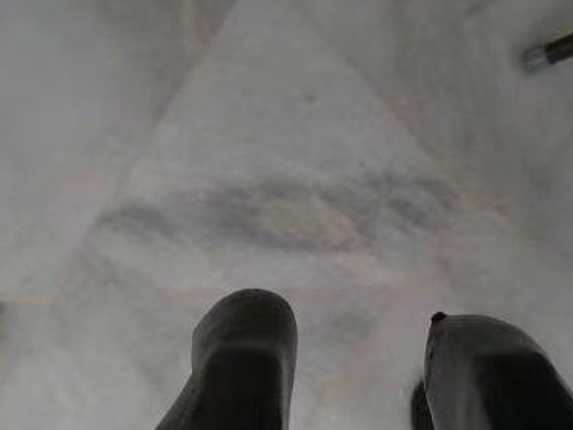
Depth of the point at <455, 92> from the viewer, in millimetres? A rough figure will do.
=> About 669 mm.
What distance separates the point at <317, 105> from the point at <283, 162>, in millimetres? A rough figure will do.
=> About 71 mm.
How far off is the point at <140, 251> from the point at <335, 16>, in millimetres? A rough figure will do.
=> About 332 mm.
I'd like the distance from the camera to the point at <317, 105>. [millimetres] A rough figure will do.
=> About 683 mm.
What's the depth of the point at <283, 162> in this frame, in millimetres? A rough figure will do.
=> About 681 mm.
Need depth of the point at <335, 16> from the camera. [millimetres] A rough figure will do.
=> About 692 mm.
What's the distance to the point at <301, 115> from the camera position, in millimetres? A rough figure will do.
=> About 684 mm.
